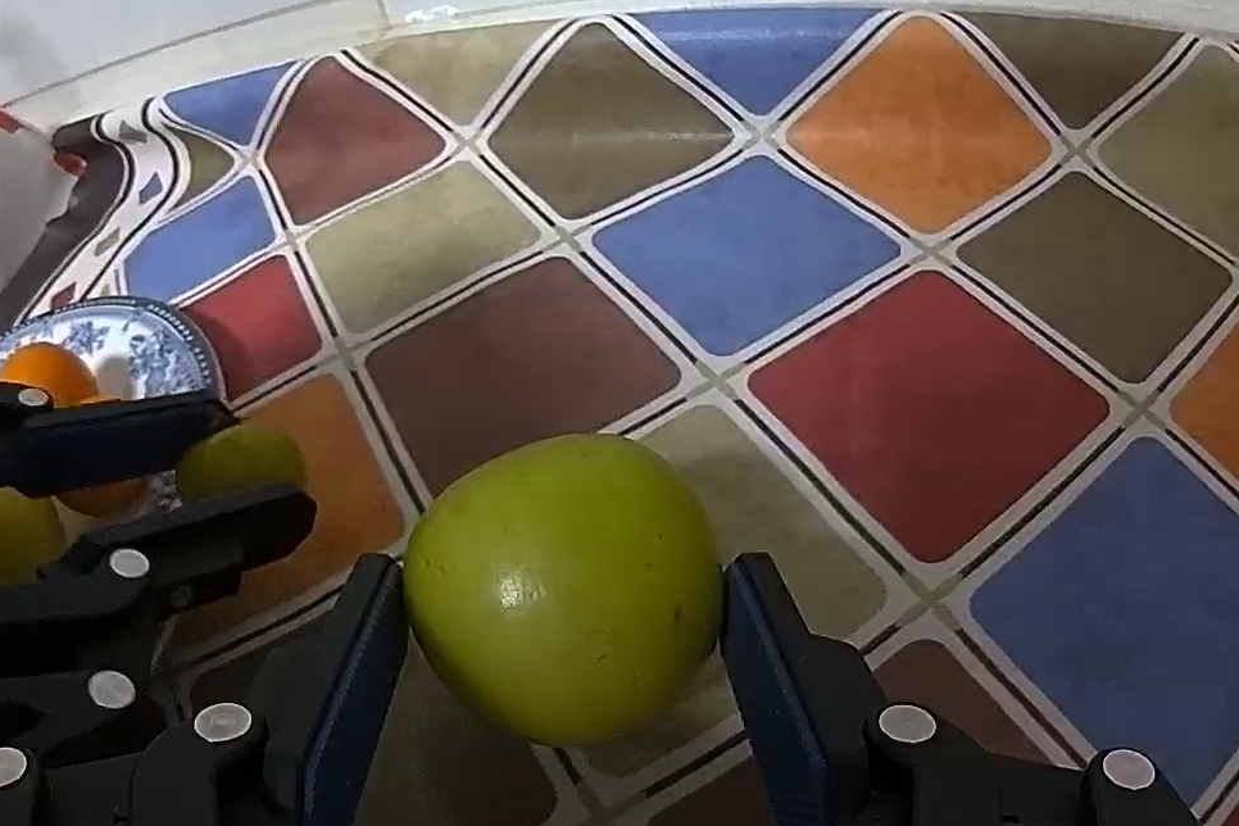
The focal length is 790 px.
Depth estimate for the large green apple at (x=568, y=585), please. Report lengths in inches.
Estimated at 4.1 inches.
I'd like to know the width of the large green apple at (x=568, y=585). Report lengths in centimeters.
The large green apple at (x=568, y=585): about 4.7 centimeters.
